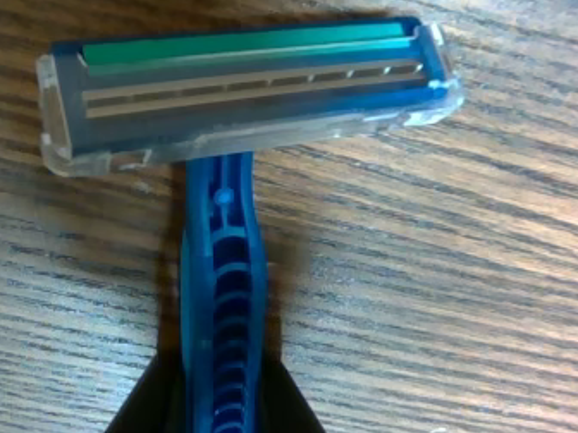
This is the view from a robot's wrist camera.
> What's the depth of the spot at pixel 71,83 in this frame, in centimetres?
6.0
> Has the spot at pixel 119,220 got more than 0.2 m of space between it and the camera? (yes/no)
No.
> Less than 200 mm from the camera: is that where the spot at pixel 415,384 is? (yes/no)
Yes.
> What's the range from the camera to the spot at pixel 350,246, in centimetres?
8.4
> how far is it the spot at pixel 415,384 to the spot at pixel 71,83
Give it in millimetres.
75
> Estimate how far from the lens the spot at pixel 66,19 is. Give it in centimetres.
6.3
